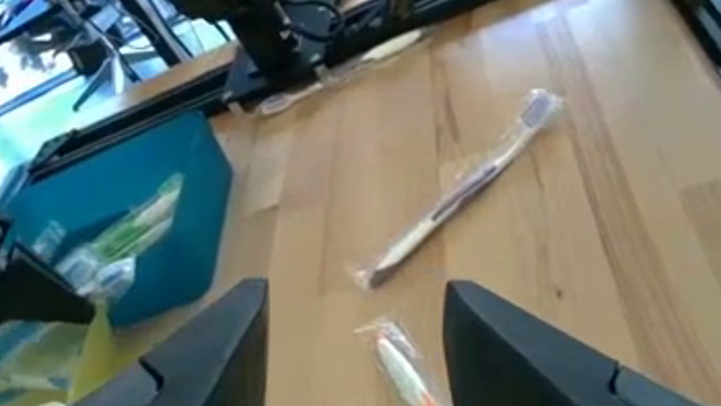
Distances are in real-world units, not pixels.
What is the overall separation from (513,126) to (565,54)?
0.083 meters

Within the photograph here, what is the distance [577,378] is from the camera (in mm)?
74

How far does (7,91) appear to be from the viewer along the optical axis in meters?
3.622

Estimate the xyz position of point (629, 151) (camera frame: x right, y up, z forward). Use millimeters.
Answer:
(169, 33, 443)

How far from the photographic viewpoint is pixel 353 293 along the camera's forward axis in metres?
0.458

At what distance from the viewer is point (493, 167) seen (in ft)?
1.571

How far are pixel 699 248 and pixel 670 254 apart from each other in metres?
0.014

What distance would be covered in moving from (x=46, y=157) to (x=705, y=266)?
75.7 centimetres

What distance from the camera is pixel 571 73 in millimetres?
520

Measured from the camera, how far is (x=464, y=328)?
3.80 inches

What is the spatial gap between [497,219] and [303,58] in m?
0.322

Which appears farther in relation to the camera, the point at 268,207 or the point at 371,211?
the point at 268,207

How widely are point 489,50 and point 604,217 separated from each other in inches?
9.00

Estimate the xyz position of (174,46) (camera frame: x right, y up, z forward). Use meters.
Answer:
(-0.676, 0.566, 2.343)

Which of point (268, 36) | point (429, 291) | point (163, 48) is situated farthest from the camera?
point (163, 48)

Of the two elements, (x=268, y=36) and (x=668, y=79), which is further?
(x=268, y=36)

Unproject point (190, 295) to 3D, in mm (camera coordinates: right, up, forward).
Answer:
(-138, -74, 527)

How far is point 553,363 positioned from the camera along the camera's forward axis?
3.07 inches

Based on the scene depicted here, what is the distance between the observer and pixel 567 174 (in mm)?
450

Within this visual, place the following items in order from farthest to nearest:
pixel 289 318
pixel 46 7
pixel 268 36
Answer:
pixel 46 7 > pixel 268 36 > pixel 289 318

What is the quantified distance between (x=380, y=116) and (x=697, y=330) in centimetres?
32.3

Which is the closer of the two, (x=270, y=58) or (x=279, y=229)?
(x=279, y=229)

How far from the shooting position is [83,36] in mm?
3224
